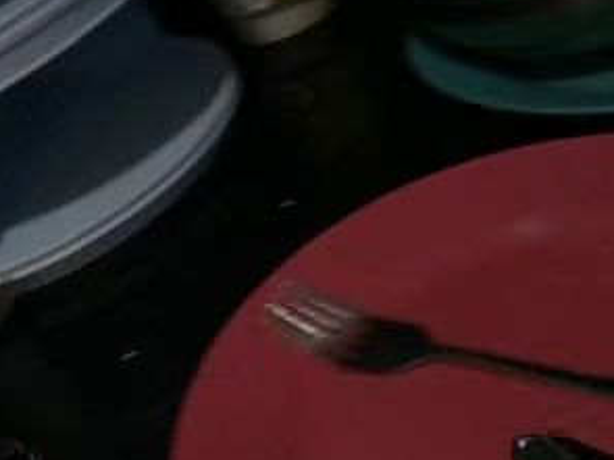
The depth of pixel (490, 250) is 30.5 centimeters.
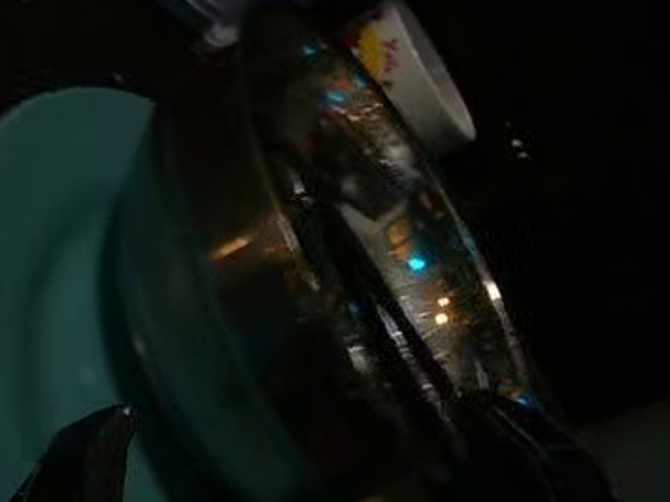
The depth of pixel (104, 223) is 20.3 centimeters.
